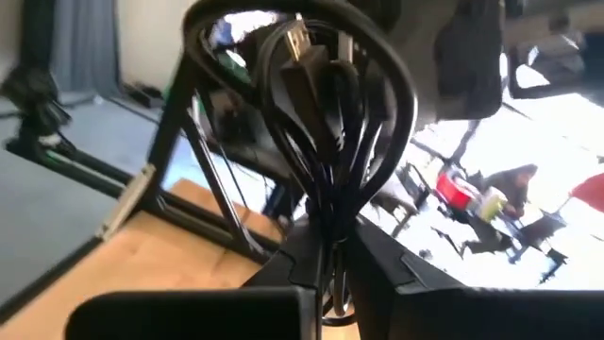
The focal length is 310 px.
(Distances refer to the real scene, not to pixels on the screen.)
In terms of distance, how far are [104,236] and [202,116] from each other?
0.270m

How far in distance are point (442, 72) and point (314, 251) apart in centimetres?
8.8

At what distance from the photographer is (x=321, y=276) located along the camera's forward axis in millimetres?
67

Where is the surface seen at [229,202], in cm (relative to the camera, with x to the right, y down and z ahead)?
(-15.8, 6.3, 61.6)

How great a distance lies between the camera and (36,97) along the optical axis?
0.540 metres

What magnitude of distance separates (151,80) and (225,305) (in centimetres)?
388.7

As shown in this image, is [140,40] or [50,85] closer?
[50,85]

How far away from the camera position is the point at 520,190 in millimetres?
2806

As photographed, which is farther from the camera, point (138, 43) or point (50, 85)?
point (138, 43)

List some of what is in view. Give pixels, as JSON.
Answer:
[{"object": "bundled black USB cable", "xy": [316, 113]}]

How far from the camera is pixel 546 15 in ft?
0.389

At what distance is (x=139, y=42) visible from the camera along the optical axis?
121.93 inches

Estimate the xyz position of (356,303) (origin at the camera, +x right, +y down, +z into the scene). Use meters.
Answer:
(0.013, 0.036, 0.084)

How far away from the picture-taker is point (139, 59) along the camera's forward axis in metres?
3.188

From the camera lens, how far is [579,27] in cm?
11.5

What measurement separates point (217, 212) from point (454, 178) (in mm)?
2160

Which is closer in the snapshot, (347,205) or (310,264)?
(310,264)

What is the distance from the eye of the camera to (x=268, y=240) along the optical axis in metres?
0.707
